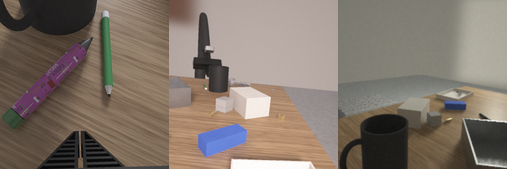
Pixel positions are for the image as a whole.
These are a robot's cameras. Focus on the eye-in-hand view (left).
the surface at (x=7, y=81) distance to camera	173 mm
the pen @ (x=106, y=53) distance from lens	181 mm
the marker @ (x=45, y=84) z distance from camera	158 mm
